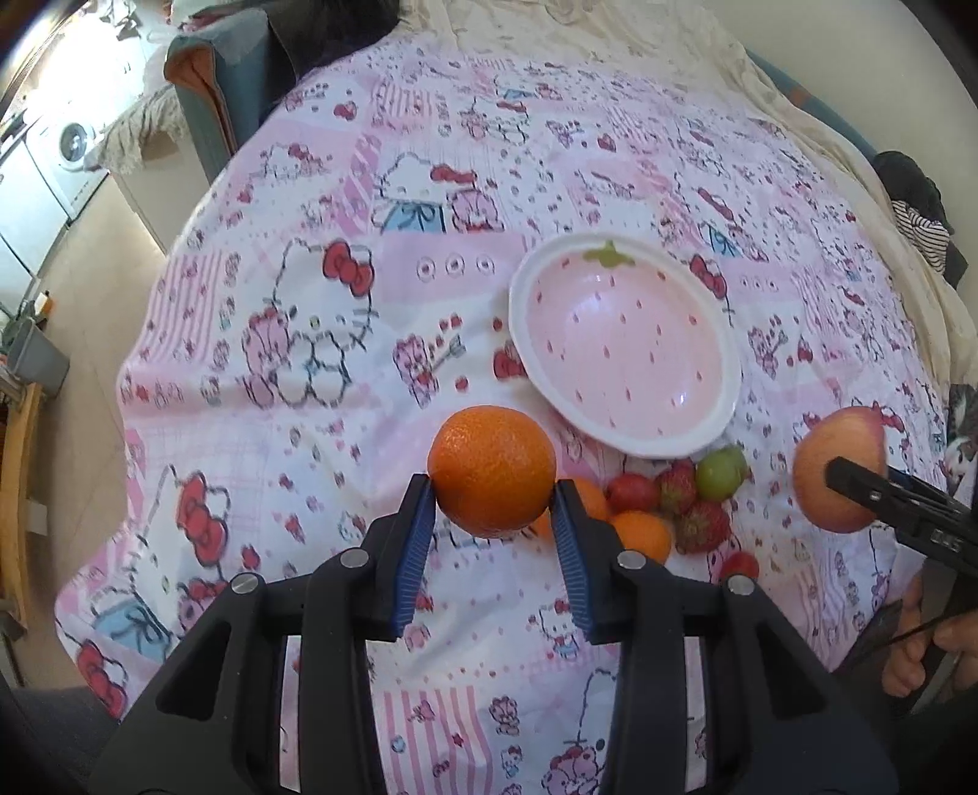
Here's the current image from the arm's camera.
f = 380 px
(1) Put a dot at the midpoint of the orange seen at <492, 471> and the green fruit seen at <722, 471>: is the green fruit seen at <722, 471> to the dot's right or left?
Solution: right
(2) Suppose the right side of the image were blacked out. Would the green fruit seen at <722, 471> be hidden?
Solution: yes
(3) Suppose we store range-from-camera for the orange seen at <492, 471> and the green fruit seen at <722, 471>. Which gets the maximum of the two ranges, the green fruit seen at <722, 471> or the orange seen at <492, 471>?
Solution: the green fruit
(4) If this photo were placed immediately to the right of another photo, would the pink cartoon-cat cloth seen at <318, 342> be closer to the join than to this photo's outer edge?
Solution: yes
